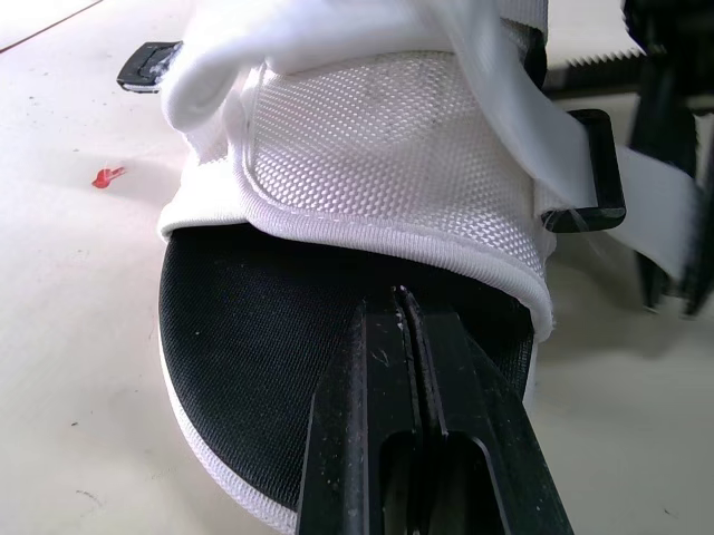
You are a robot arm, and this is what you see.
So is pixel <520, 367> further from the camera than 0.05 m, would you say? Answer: yes
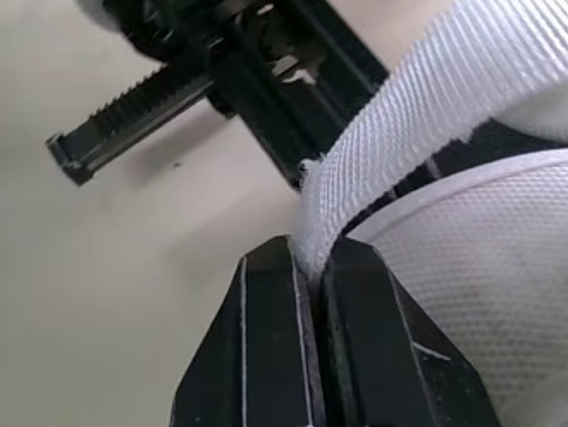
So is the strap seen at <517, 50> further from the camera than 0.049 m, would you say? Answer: yes
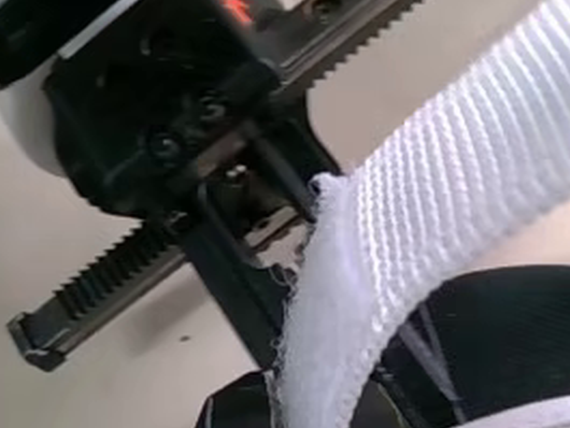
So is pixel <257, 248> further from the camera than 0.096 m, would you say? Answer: yes
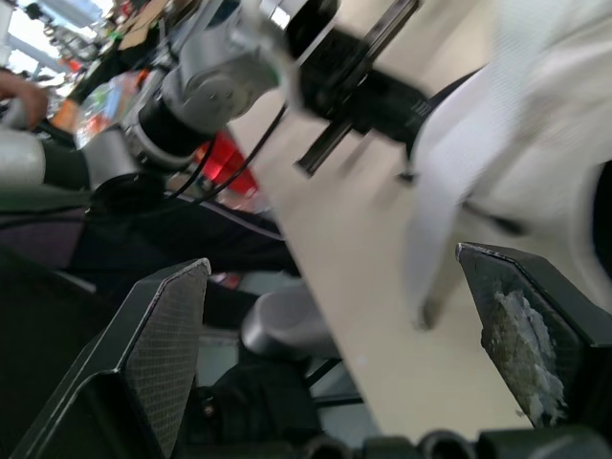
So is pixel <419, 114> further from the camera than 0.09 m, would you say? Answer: yes
